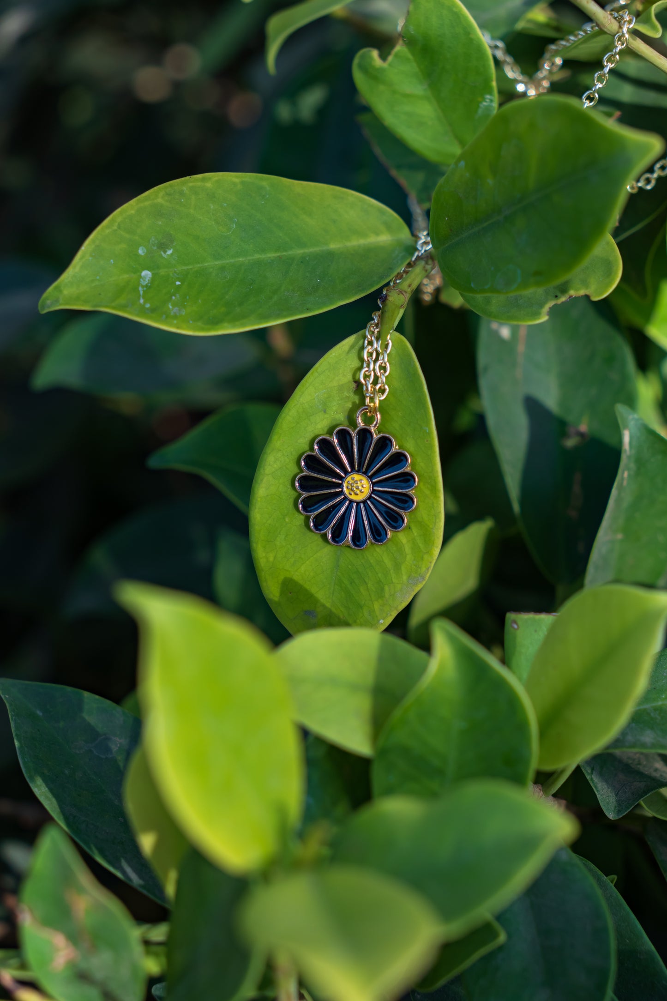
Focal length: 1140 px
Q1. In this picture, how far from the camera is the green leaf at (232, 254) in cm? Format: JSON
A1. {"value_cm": 18.0}

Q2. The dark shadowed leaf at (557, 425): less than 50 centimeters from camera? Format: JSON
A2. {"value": true}

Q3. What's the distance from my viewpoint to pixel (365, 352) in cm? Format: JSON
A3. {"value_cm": 18.6}

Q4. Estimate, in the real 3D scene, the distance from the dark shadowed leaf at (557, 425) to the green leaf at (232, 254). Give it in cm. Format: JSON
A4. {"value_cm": 8.0}

